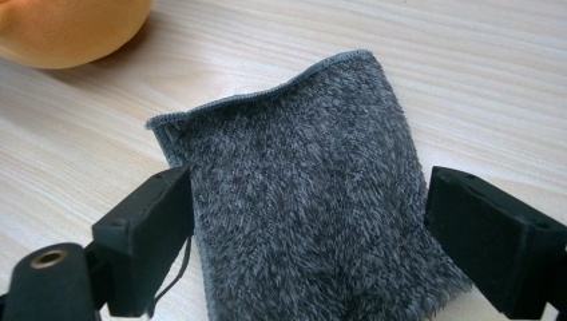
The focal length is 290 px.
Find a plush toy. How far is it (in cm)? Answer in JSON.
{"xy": [66, 26], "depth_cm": 17.9}
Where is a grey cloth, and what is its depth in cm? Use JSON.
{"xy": [301, 201], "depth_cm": 14.7}
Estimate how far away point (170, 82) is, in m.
0.219
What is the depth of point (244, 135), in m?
0.161
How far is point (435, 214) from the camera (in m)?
0.091
